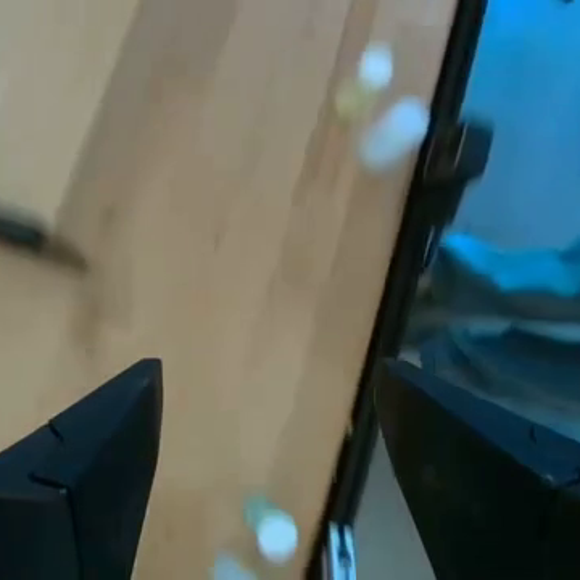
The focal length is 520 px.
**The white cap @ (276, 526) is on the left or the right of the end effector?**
right

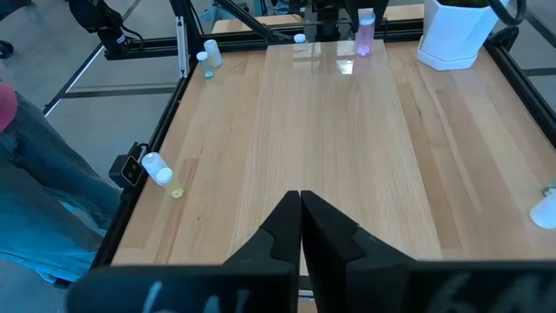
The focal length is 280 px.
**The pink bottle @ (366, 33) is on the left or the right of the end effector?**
right

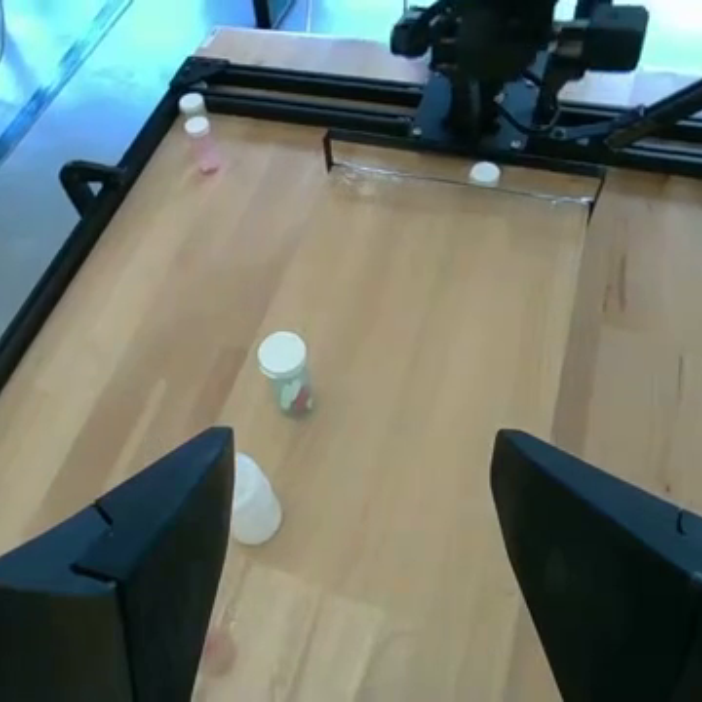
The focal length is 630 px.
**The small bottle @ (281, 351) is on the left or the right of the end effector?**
left

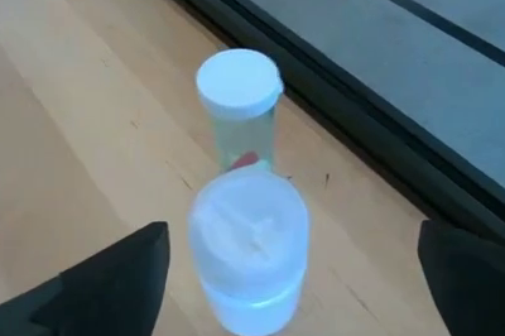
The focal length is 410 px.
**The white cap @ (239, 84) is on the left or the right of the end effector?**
left

